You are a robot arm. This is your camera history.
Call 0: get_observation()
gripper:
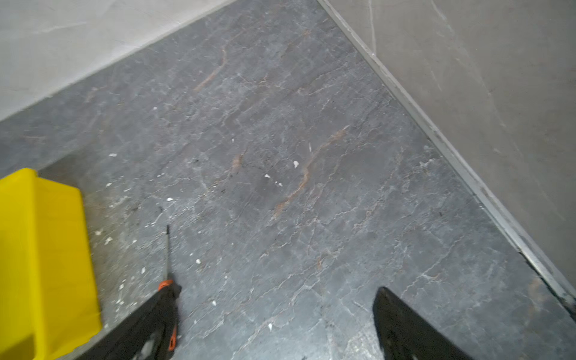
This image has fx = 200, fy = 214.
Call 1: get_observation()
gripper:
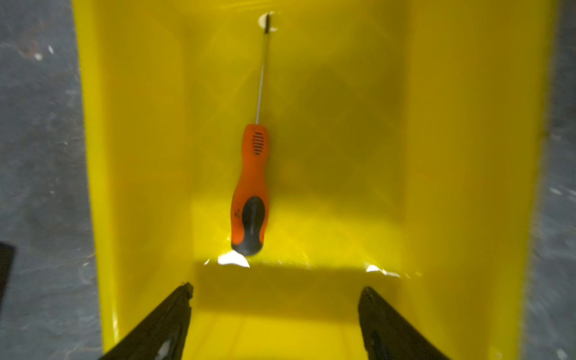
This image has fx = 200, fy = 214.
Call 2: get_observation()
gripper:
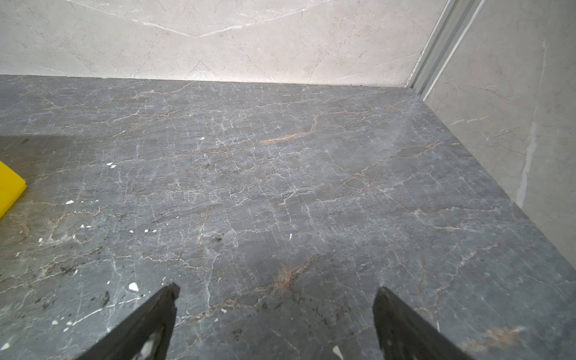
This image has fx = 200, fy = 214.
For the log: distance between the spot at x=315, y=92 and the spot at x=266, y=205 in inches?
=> Roughly 9.8 in in a straight line.
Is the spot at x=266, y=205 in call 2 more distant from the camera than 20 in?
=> No.
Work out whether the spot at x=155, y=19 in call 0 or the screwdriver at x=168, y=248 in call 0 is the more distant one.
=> The spot at x=155, y=19 in call 0 is the farther one.
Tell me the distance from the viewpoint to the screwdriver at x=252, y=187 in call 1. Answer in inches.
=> Approximately 5.4 in.
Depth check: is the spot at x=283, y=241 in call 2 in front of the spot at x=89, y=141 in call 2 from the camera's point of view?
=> Yes.
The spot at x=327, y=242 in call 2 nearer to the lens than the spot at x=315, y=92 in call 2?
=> Yes.
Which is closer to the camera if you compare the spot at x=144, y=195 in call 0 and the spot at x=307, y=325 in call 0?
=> the spot at x=307, y=325 in call 0
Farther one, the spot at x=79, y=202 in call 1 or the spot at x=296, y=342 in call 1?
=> The spot at x=79, y=202 in call 1 is deeper.
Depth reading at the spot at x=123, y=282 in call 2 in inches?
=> It's about 6.4 in away.
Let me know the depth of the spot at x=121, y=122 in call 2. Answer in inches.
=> The depth is 11.4 in.
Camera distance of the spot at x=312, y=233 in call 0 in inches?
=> I'd estimate 11.0 in.
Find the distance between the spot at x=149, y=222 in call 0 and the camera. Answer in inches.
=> Looks like 12.4 in.
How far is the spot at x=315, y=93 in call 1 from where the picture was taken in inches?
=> 5.6 in from the camera.
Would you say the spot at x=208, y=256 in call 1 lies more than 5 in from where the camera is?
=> Yes.
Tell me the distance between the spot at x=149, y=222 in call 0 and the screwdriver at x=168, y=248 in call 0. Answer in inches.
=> Roughly 2.1 in in a straight line.
